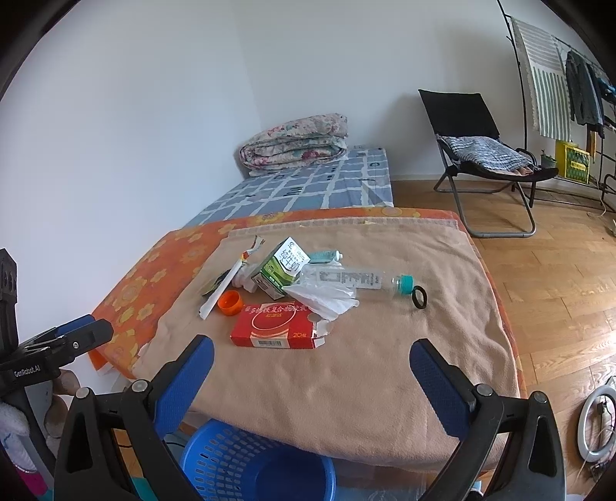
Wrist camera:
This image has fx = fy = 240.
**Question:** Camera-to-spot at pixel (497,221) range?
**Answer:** ~104.4 centimeters

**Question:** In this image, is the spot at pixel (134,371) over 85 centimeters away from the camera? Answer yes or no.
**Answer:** no

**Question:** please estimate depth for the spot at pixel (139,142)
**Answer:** ~76.4 centimeters

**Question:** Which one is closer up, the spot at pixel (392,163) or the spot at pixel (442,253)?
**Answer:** the spot at pixel (442,253)

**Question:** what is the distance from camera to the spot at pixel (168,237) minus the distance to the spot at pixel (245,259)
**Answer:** ~47.7 centimeters

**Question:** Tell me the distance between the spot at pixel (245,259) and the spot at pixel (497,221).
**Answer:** ~138.0 centimeters

